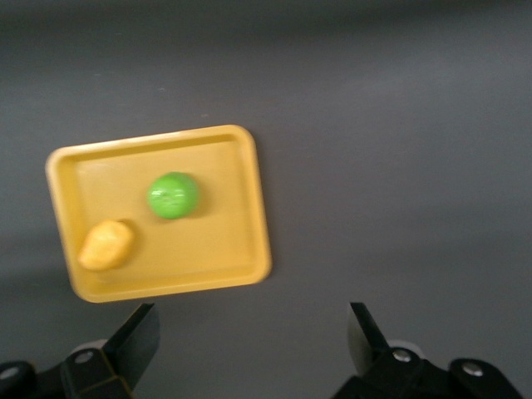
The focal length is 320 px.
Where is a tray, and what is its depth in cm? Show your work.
Pixel: (217, 247)
Endpoints: (59, 228), (261, 201)
Size in the image = √((261 - 59)² + (228 - 201)²) = 204 px
Actual size ≈ 33.2 cm
Depth = focal length × actual size / size in the image = 320 × 33.2 / 204 = 52.1 cm
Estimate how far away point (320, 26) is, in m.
0.508
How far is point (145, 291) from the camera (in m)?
0.540
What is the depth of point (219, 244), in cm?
55.3
